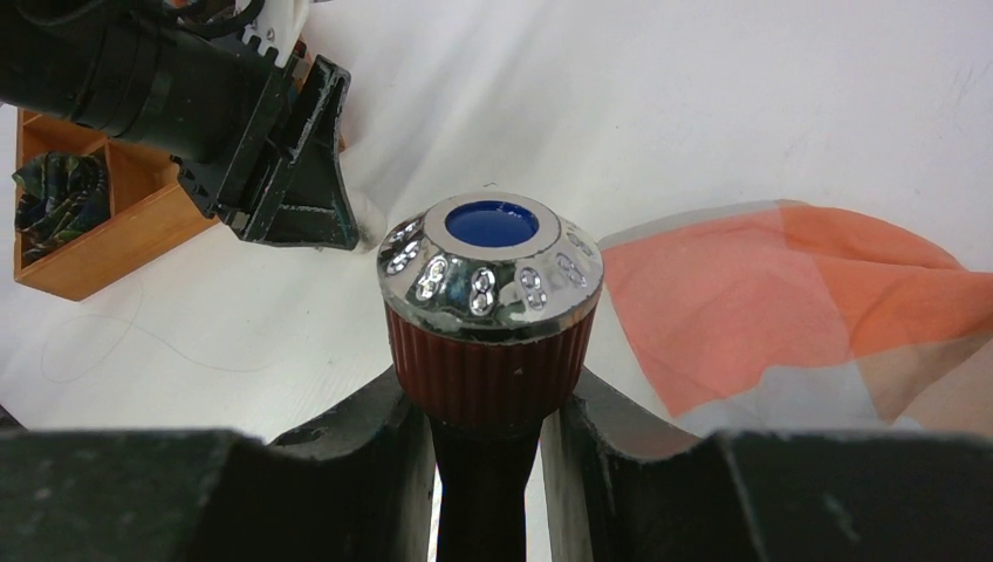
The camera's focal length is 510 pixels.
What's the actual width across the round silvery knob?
Somewhere near 0.035 metres.
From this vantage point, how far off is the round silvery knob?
It's about 0.076 metres away.
